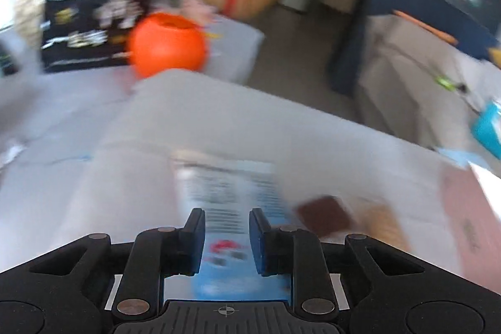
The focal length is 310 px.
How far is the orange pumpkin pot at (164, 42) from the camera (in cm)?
57.6
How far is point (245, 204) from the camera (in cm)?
22.0
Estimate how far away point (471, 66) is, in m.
1.357
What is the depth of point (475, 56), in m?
1.440
